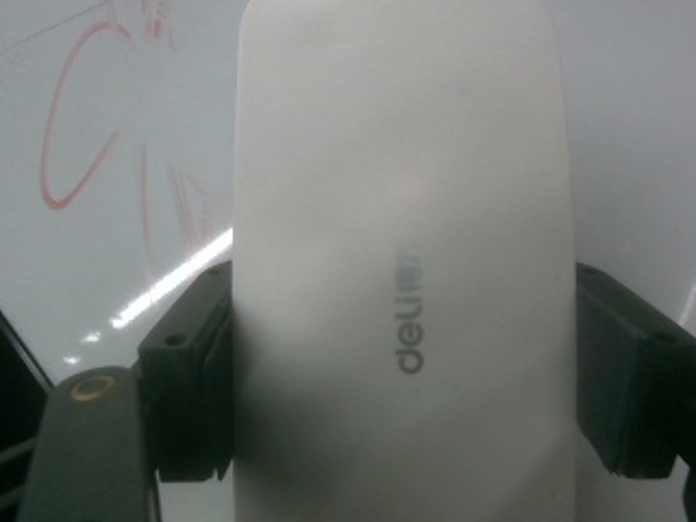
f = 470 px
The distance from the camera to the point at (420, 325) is eighty-four millimetres.
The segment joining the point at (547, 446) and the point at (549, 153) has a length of fifty-three millimetres.
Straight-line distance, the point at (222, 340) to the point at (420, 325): thirty-four millimetres.
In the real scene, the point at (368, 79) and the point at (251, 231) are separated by thirty-five millimetres, point to point.
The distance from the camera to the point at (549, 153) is eighty-seven millimetres.
